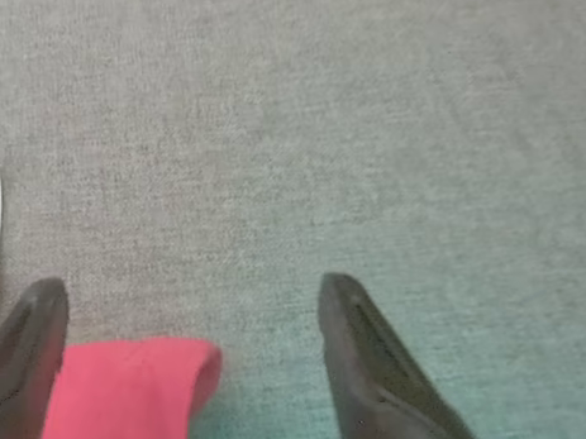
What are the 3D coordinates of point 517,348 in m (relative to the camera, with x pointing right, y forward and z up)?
(0.047, 0.143, -0.028)

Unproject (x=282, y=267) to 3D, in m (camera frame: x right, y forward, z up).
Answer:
(-0.003, 0.147, -0.011)

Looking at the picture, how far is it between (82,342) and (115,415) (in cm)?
2.0

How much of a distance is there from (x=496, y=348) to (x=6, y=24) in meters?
0.164

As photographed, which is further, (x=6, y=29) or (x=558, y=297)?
(x=6, y=29)

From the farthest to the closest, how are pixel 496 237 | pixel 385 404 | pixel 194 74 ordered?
1. pixel 194 74
2. pixel 496 237
3. pixel 385 404

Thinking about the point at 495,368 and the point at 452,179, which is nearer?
the point at 495,368

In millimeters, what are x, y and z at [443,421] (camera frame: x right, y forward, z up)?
(18, 81, -25)

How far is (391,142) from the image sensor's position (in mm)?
169

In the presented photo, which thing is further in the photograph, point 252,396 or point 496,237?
point 496,237

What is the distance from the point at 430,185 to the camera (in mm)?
163

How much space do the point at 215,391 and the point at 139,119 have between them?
0.077 m

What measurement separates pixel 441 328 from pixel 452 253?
19 millimetres

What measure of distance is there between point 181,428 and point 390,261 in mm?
62

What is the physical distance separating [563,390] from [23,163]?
0.450 feet

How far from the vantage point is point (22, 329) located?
87mm

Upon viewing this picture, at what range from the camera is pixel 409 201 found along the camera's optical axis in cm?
16.0

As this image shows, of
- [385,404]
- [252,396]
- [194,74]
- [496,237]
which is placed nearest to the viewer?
[385,404]

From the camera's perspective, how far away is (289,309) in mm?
142

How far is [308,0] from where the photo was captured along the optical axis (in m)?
0.197

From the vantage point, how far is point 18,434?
0.253ft

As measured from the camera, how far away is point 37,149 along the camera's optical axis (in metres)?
0.158

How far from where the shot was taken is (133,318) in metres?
0.137
